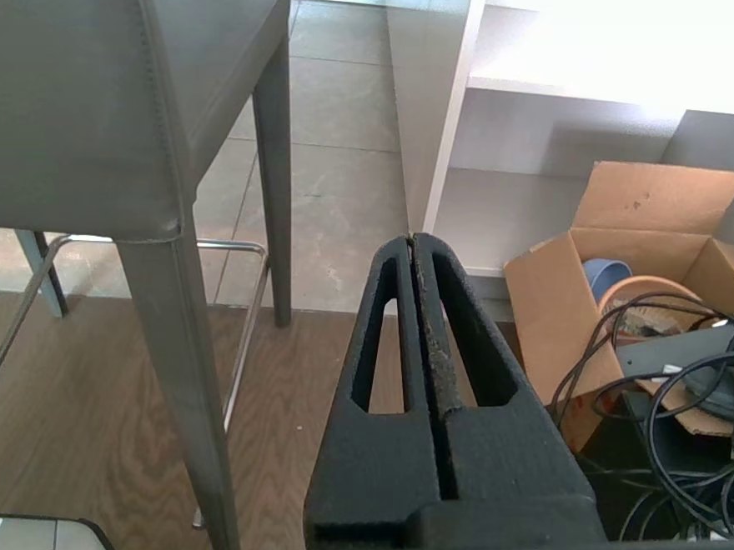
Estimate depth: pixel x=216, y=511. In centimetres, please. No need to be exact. 54 cm
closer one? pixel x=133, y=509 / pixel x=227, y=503 Pixel x=227, y=503
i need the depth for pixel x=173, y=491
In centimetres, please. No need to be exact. 74 cm
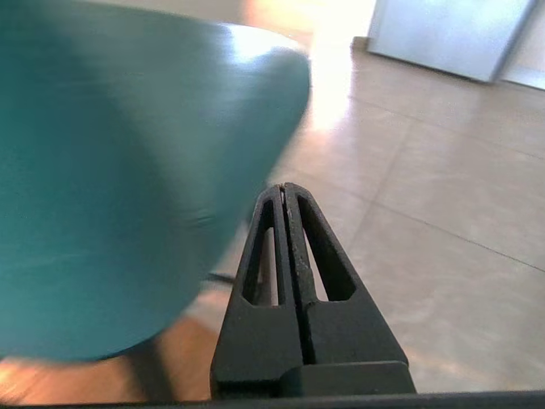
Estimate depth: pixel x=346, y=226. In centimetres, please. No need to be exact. 106 cm
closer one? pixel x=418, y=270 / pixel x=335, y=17 Pixel x=418, y=270
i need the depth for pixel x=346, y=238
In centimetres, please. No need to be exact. 102 cm
